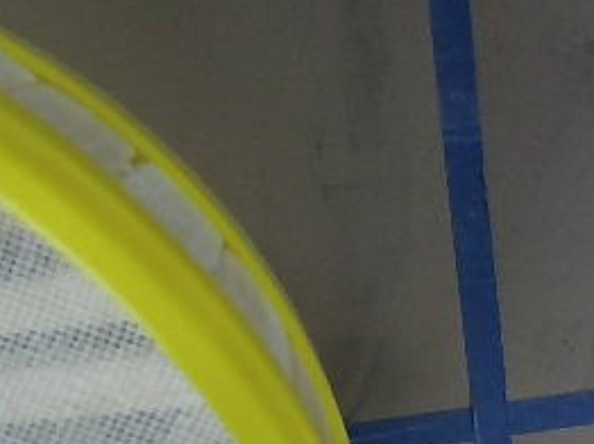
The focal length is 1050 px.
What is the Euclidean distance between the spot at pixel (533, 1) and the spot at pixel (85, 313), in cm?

16.1

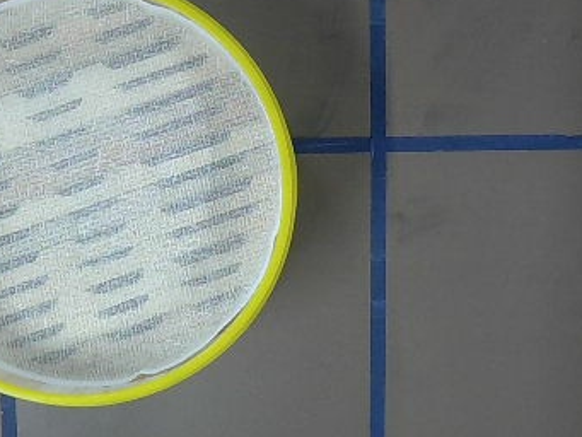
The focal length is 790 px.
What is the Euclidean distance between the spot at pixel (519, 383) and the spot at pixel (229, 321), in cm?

22.0

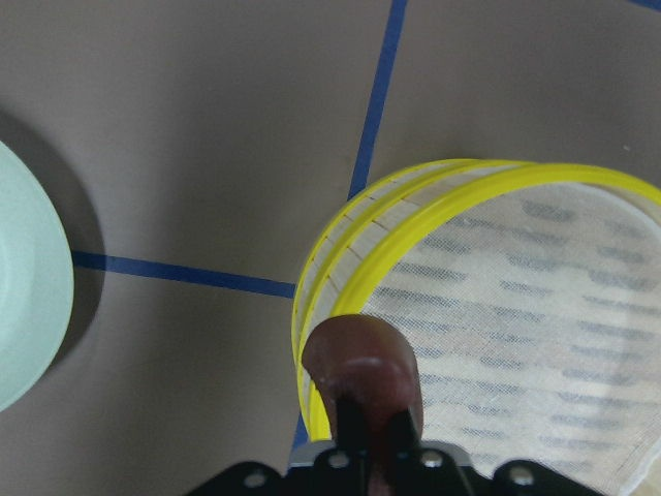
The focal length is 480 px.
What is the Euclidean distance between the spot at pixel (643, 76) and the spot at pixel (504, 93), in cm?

10.5

